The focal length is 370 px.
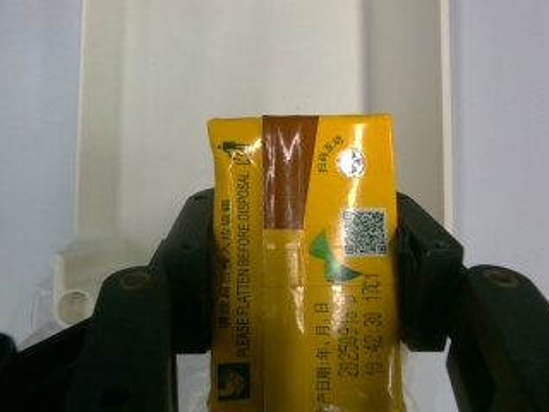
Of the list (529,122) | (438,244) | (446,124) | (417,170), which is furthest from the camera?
(529,122)

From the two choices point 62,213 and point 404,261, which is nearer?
point 404,261

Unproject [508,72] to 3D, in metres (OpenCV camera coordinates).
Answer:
(0.175, -0.099, 0.275)

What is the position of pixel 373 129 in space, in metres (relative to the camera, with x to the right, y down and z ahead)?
(0.022, -0.017, 0.084)

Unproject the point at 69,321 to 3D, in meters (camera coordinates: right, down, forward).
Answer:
(-0.095, 0.054, 0.172)

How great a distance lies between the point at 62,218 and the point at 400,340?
241mm

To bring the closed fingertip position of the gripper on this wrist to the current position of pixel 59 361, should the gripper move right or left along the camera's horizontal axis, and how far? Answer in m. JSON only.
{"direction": "left", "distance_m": 0.046}

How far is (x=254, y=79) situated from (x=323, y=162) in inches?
7.87

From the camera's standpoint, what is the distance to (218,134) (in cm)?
8.3

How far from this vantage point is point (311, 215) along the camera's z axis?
80 mm

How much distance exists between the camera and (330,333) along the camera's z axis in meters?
0.080

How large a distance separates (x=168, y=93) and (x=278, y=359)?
8.82 inches

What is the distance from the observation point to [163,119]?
0.844 feet

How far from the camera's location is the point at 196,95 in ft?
0.854

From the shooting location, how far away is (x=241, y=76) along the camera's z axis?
26.3 centimetres

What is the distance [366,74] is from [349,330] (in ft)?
0.745

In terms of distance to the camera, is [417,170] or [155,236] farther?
[155,236]

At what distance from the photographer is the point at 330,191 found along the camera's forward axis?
0.267 ft

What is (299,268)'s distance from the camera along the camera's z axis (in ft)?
0.262

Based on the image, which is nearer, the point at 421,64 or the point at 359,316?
the point at 359,316

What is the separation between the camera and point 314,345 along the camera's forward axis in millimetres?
79

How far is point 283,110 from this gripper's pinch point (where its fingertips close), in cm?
16.7

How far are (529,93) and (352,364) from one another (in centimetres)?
28.6

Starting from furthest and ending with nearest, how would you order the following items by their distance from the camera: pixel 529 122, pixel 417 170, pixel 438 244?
pixel 529 122
pixel 417 170
pixel 438 244

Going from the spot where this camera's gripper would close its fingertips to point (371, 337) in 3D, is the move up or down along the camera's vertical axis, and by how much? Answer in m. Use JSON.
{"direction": "down", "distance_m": 0.022}

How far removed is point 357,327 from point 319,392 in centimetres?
1.6

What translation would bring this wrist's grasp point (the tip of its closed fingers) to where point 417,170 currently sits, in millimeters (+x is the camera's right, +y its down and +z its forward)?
(70, -26, 92)
